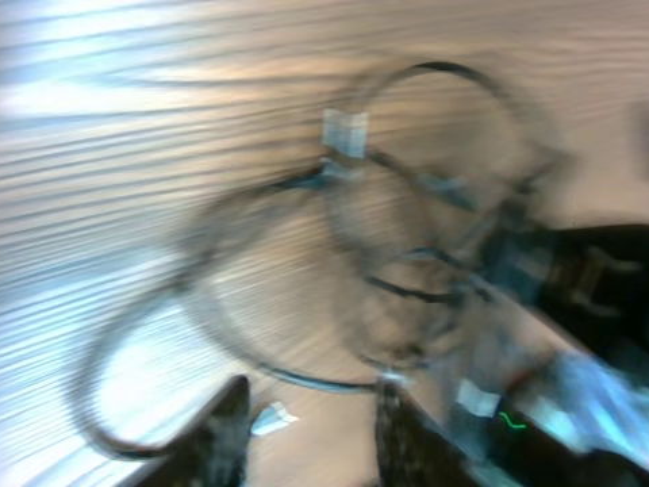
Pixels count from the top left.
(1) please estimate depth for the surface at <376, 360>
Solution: 34.4 cm.
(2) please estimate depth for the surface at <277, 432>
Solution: 30.3 cm.
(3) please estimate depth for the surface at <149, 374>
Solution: 22.9 cm.
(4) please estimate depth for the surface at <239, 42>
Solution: 20.0 cm.
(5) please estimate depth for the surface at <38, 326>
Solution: 18.8 cm.
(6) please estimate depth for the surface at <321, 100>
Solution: 23.6 cm.
